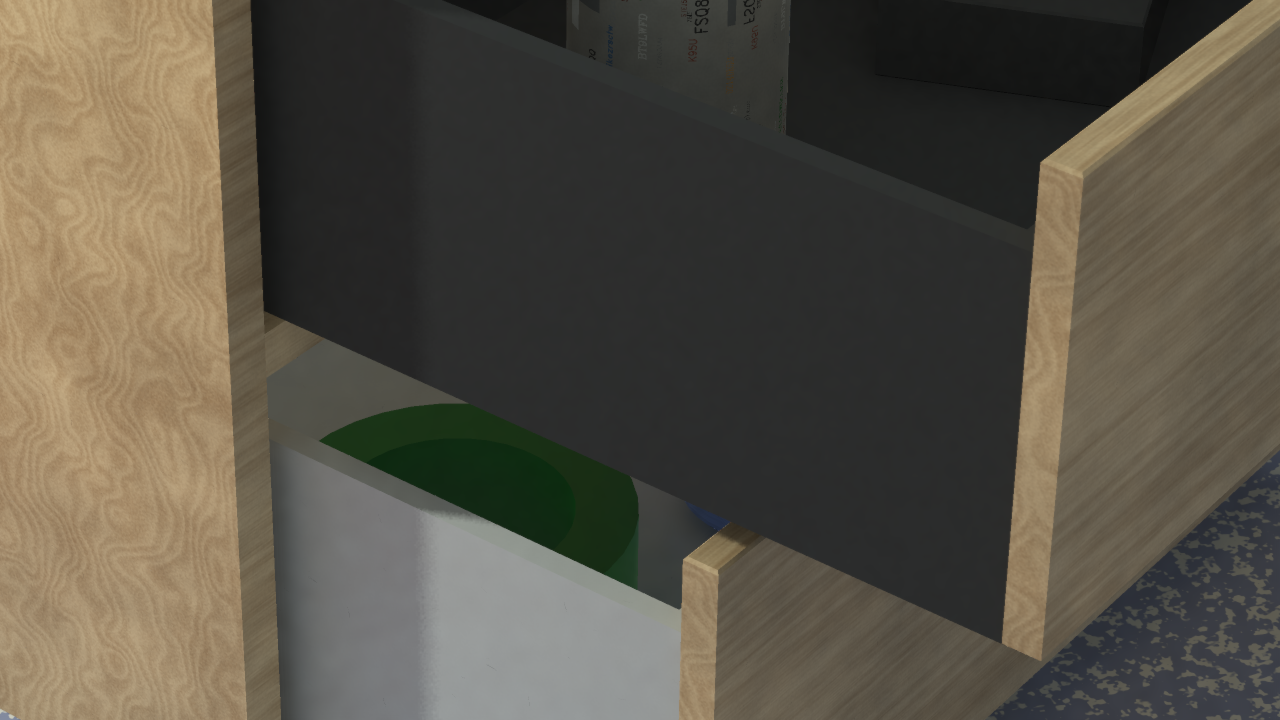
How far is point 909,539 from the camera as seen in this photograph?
3.536ft

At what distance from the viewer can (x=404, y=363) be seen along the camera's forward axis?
3.840 ft

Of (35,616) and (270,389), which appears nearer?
(35,616)

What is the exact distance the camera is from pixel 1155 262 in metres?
1.035

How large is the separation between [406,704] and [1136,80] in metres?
0.296

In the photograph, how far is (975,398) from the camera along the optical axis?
3.414 ft

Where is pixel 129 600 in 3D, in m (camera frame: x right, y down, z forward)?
(-0.155, 0.073, 1.261)

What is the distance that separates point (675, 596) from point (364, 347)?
0.705ft

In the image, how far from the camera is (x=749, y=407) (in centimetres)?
109.2

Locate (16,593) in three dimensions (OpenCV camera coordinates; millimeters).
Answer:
(-194, 73, 1296)

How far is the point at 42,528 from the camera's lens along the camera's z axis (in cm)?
127.2

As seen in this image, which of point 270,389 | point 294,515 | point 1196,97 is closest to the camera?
point 1196,97

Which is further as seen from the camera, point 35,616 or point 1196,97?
point 35,616

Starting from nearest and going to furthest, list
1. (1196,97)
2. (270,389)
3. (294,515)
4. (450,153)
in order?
(1196,97) < (450,153) < (294,515) < (270,389)

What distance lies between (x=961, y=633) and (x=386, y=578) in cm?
18.1

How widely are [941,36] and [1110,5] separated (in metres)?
0.053

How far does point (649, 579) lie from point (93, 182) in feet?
0.891

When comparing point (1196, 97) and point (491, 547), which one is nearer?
point (1196, 97)

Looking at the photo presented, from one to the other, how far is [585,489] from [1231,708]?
0.221 m

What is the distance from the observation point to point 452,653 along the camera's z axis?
3.990 feet

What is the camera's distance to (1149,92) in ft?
3.333

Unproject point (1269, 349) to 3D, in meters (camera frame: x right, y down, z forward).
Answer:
(0.169, -0.003, 1.117)

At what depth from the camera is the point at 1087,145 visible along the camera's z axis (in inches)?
39.17
